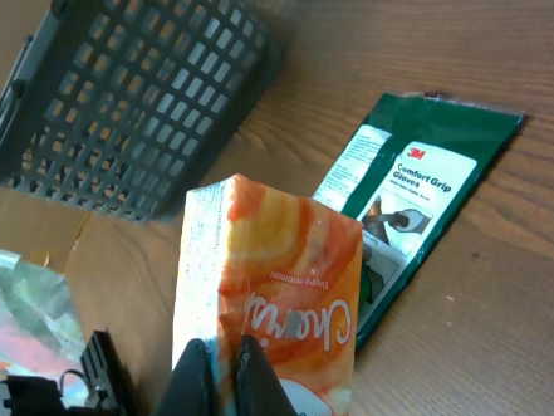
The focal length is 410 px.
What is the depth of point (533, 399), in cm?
23.7
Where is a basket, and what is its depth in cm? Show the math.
Pixel: (141, 77)
Endpoints: (7, 82), (242, 120)
Size in the image = √((242 - 7)² + (120 - 82)²) = 238 px
Actual size ≈ 29.8 cm
Distance = focal length · actual size / size in the image = 410 · 29.8 / 238 = 51.3 cm
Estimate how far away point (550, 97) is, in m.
0.28
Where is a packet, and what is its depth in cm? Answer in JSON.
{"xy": [410, 169], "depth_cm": 33.6}
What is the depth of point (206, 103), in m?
0.54
